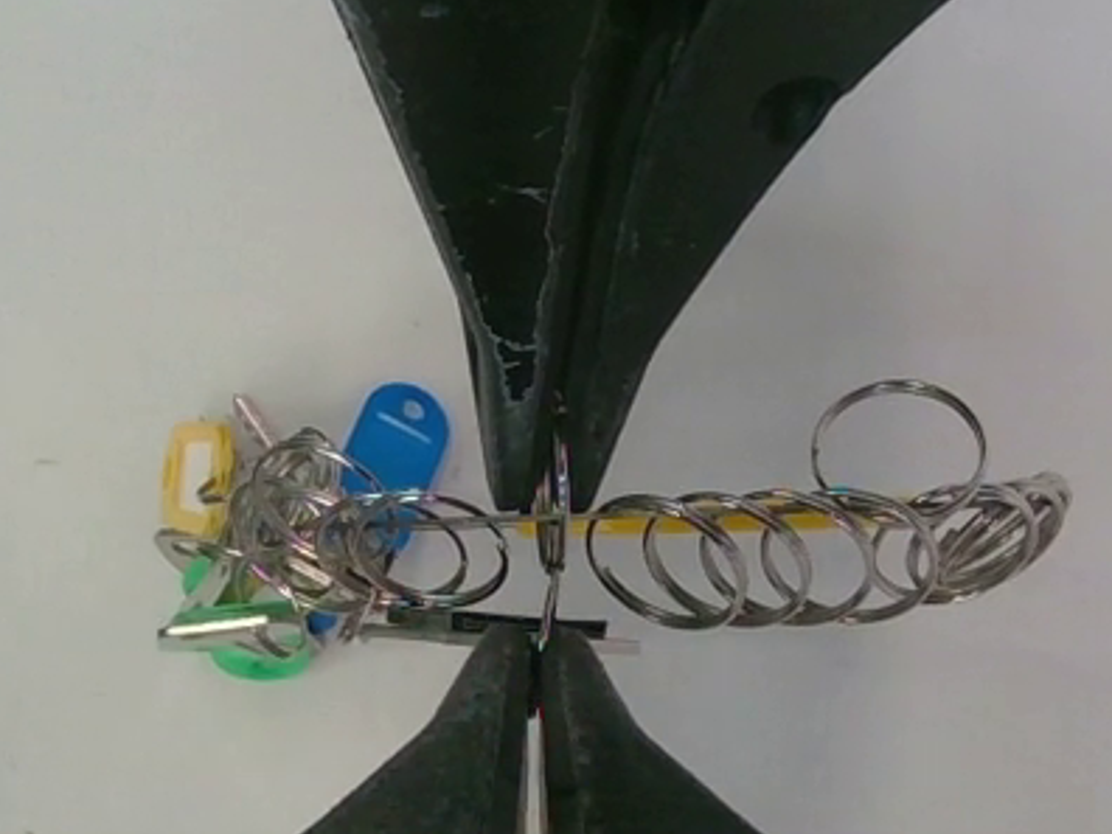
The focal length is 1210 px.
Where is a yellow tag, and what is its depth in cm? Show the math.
Pixel: (197, 467)
Opposite edges: (185, 531), (207, 421)
Size in the image = √((207 − 185)² + (531 − 421)²) = 112 px
Physical size ≈ 2.5 cm
Depth = focal length × physical size / size in the image = 1210 × 2.5 / 112 = 27.0 cm
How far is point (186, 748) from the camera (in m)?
0.276
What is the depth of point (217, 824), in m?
0.278
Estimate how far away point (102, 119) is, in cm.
26.8
